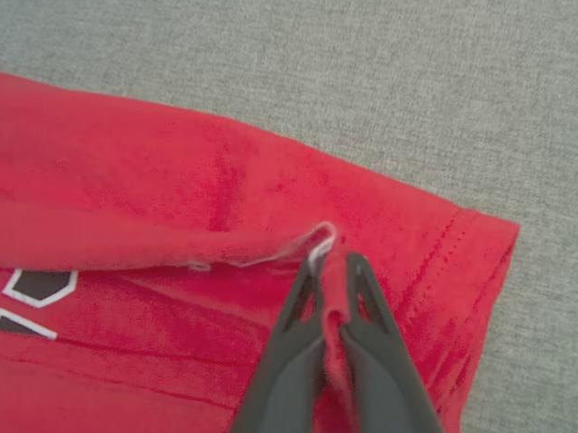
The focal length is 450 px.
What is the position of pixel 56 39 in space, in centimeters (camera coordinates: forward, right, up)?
(21.2, -10.7, 8.2)

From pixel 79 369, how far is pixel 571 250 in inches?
6.69

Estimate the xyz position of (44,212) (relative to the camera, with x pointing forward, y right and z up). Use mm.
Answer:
(171, -90, 1)

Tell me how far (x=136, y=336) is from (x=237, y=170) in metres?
0.067

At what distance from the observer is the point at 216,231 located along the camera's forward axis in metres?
0.156

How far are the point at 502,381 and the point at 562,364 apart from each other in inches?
0.72

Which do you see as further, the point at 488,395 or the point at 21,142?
the point at 21,142

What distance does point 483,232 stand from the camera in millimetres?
138

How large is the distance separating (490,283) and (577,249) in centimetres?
3.1

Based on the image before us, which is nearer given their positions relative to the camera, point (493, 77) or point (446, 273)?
point (446, 273)

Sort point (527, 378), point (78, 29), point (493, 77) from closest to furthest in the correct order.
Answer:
point (527, 378) → point (493, 77) → point (78, 29)

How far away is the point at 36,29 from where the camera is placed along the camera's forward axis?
21.7cm

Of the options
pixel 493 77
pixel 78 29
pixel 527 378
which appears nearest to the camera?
pixel 527 378

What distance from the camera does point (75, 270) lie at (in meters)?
0.162

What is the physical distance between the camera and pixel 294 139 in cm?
16.8

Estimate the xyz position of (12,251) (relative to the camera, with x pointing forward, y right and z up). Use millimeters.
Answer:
(167, -99, -13)

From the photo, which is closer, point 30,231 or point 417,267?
point 417,267

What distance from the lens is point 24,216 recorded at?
17.2cm

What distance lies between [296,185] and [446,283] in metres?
0.057

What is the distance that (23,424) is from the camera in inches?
6.15

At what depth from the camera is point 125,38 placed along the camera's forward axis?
0.202 m

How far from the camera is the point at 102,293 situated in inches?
6.45

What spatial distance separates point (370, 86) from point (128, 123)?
9.2 centimetres
